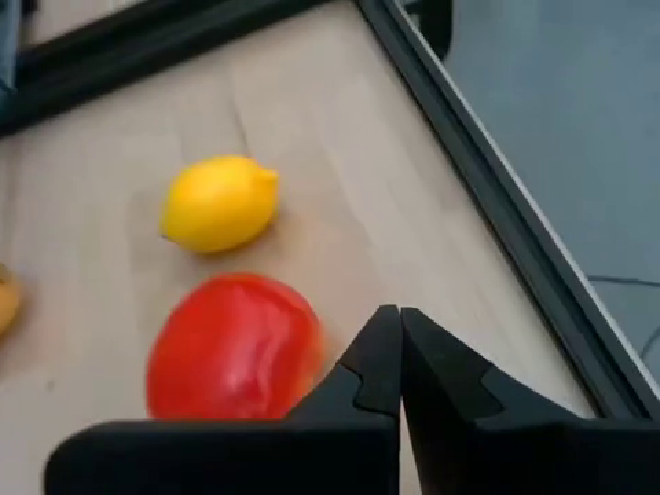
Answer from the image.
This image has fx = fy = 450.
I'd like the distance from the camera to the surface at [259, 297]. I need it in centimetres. Close to 19.7 centimetres.
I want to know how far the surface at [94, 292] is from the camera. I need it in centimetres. Estimated at 28.8 centimetres.
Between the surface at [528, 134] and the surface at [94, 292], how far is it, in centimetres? It's about 125.1 centimetres.
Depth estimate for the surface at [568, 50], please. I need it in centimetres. Approximately 134.8 centimetres.
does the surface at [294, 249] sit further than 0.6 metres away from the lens no
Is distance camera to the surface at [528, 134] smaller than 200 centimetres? yes
